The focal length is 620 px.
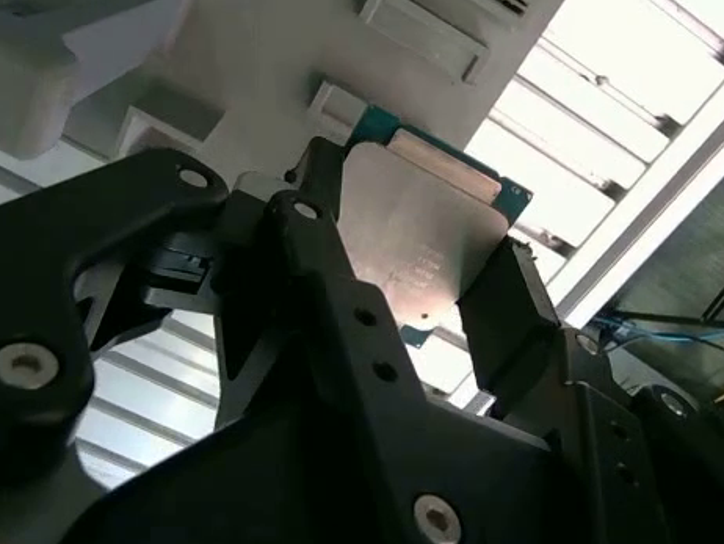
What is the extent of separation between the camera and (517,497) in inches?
3.10

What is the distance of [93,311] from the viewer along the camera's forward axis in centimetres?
9.0

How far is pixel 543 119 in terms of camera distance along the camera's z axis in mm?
296

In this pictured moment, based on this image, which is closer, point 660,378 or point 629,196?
point 629,196

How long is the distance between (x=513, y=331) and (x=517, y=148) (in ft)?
0.630

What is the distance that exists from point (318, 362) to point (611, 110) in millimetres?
264

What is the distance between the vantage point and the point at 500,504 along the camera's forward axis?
76 millimetres

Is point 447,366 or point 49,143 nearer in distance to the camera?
point 49,143

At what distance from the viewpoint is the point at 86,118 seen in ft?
0.968

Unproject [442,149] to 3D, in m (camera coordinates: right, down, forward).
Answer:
(0.018, -0.027, 0.138)

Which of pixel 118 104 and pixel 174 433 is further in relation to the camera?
pixel 174 433

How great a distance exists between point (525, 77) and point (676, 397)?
0.686 feet

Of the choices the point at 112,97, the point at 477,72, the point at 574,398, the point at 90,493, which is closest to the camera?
the point at 90,493

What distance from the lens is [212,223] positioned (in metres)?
0.106

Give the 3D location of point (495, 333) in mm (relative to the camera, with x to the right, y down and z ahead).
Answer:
(30, 13, 137)

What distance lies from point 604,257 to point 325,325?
0.286 meters

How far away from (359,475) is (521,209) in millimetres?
94

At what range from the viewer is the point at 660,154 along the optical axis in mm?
304

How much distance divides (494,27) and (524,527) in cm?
24.0

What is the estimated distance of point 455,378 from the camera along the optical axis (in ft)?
1.234

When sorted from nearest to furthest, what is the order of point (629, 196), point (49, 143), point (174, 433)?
point (49, 143) < point (629, 196) < point (174, 433)

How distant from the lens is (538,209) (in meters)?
0.319

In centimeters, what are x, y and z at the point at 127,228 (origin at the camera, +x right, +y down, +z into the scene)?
(-3.3, -0.6, 8.8)
